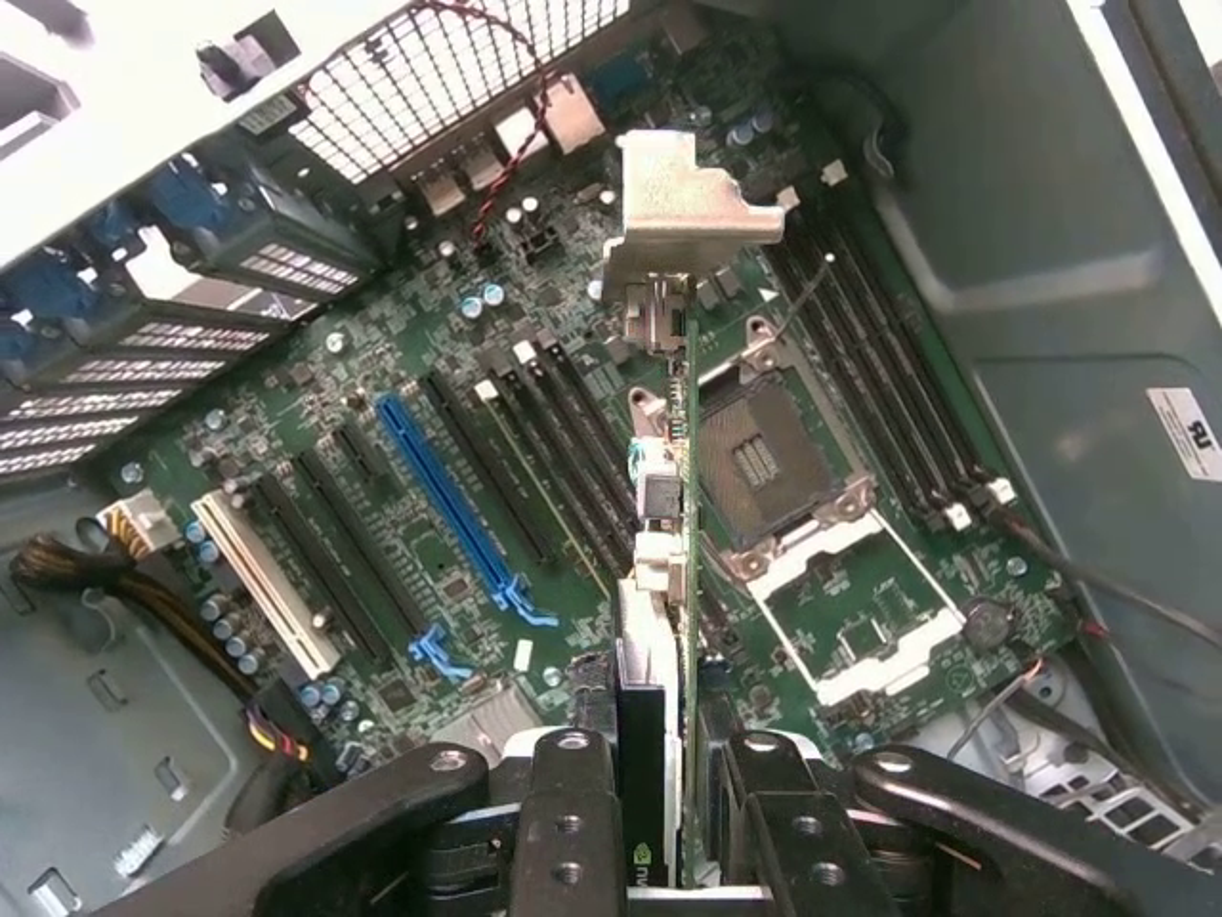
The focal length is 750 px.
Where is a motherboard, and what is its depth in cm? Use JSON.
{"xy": [405, 497], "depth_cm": 30.9}
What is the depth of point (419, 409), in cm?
30.4
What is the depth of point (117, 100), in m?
0.147
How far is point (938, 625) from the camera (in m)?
0.274
